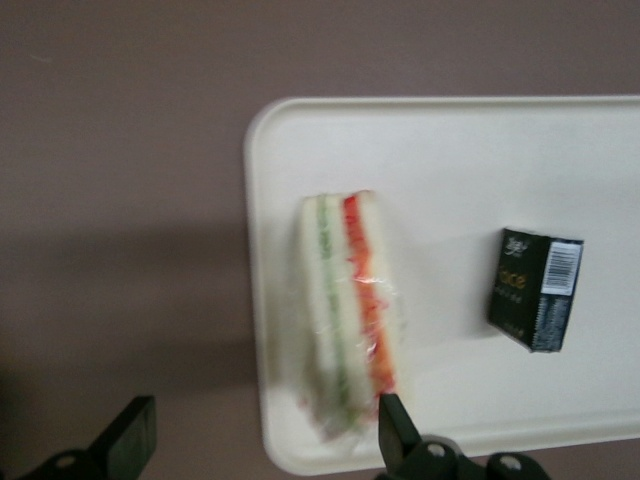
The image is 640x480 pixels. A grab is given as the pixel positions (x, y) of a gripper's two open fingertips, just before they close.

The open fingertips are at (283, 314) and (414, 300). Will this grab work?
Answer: Yes

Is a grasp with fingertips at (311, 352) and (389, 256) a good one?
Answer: No

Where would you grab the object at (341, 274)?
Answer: [[288, 306], [410, 303]]

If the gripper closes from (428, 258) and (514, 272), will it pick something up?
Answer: No

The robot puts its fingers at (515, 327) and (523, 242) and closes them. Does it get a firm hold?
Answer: No

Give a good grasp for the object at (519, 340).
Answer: [[516, 346], [522, 222]]

